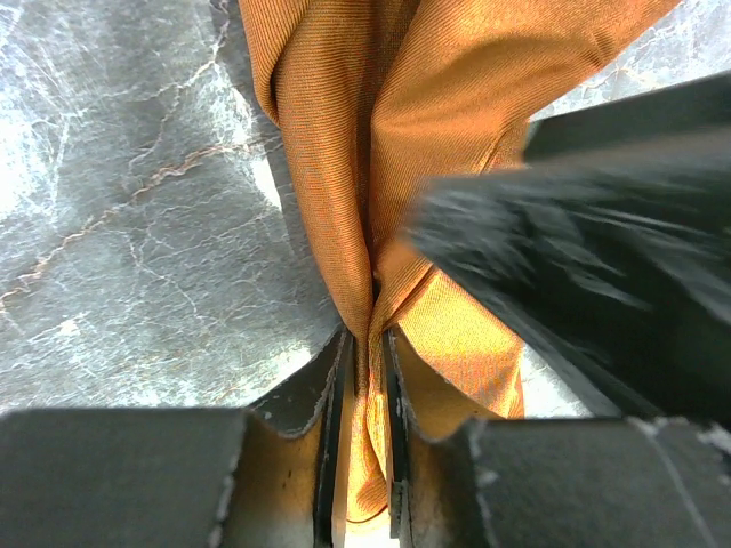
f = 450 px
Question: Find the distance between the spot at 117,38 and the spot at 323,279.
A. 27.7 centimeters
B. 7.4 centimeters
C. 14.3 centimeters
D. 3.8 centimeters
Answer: B

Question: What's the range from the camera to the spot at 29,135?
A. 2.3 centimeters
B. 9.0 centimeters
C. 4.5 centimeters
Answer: B

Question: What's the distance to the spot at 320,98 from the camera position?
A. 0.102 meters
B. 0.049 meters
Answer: A

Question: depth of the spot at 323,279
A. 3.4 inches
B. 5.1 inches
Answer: B

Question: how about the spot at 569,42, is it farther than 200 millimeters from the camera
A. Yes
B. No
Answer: B

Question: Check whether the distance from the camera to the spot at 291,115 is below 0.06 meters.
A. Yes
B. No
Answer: B

